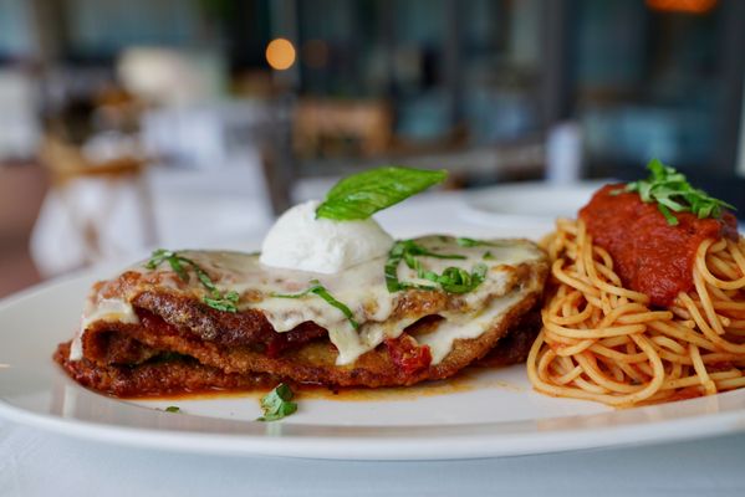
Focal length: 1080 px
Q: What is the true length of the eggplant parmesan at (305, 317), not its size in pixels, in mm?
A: About 163 mm
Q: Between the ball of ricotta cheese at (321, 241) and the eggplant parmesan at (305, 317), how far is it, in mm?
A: About 32 mm
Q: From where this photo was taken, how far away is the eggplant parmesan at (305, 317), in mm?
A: About 352 mm
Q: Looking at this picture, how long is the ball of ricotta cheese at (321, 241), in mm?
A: About 45 mm
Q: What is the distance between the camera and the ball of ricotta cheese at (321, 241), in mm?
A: About 372 mm
